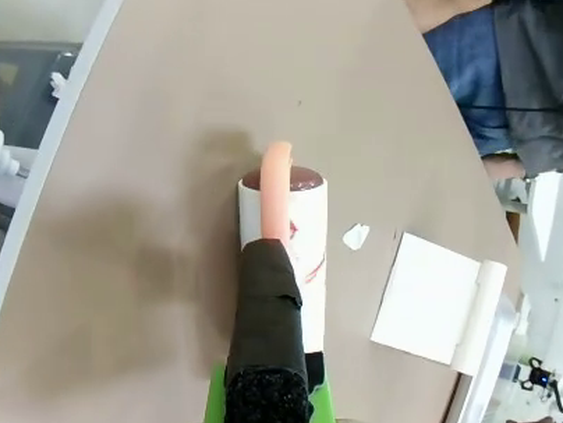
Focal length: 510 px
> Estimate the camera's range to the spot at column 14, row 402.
176 millimeters.
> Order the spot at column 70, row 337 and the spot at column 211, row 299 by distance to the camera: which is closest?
The spot at column 70, row 337.
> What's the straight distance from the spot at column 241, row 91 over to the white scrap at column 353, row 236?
162 millimeters.
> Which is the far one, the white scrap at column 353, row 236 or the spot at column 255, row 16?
The white scrap at column 353, row 236.
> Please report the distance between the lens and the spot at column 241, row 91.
255 millimeters.
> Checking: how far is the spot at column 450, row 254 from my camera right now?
458 millimeters.
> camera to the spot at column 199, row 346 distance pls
261 millimeters.
